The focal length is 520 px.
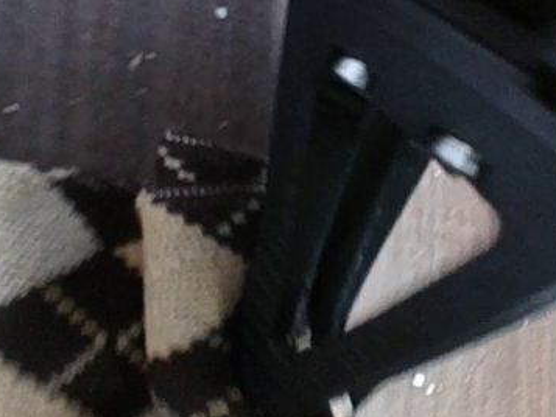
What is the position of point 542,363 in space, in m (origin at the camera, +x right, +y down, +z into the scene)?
(0.116, 0.070, 0.205)

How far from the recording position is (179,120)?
4.62 inches

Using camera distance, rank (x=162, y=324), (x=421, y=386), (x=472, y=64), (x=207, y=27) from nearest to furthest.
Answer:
(x=472, y=64) < (x=162, y=324) < (x=207, y=27) < (x=421, y=386)

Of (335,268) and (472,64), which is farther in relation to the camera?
(335,268)

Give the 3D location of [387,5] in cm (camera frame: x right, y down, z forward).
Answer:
(1.5, -2.8, 6.7)

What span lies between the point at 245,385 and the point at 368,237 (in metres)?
0.039

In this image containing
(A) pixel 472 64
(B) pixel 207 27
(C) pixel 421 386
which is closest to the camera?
(A) pixel 472 64

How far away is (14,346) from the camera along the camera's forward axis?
9.1cm

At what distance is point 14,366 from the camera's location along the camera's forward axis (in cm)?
9.0

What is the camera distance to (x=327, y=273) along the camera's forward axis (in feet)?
0.358

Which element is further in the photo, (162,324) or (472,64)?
(162,324)

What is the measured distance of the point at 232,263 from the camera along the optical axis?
3.92 inches

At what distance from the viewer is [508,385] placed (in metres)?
0.187

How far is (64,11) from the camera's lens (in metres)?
0.102

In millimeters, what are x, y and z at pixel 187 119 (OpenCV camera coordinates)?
(-21, -20, 119)

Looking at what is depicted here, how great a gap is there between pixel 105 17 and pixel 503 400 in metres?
0.190

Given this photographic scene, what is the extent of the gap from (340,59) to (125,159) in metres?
0.054

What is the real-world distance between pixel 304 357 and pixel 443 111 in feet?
0.155

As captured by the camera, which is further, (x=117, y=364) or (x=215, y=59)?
(x=215, y=59)

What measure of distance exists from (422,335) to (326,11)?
4.9 centimetres

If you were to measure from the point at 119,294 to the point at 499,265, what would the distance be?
75mm

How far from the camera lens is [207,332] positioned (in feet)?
0.318

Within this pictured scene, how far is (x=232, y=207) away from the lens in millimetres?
100
